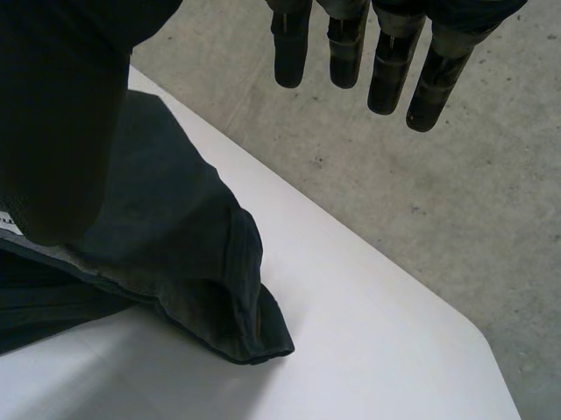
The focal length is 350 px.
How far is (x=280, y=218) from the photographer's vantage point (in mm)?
536

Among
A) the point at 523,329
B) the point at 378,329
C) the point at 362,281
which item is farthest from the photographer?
the point at 523,329

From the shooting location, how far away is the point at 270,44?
0.67 meters

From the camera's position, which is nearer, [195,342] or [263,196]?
[195,342]

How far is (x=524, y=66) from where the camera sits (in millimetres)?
545

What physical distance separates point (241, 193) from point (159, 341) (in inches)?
12.66

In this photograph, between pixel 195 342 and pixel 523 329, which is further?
pixel 523 329

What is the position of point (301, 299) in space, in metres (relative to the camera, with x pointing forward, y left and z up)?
(0.377, -0.027, -0.101)

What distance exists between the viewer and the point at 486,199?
0.60 m

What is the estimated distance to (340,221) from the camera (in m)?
0.69

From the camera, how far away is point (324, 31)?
634 millimetres

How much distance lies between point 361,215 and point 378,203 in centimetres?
4.0

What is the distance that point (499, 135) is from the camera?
57.5 centimetres

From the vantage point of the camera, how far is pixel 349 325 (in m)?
0.39

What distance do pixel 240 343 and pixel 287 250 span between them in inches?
9.05

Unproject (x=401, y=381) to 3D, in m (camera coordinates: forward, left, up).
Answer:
(0.355, -0.129, -0.181)

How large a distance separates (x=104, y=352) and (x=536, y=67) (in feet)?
2.25

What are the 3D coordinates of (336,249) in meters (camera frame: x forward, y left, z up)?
(0.561, -0.095, -0.069)

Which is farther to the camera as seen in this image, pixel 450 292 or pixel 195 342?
pixel 450 292

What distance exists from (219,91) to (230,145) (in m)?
0.13

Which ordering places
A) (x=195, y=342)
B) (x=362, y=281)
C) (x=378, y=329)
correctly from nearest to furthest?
1. (x=195, y=342)
2. (x=378, y=329)
3. (x=362, y=281)

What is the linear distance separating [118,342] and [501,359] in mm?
711

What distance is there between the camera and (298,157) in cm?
69.9
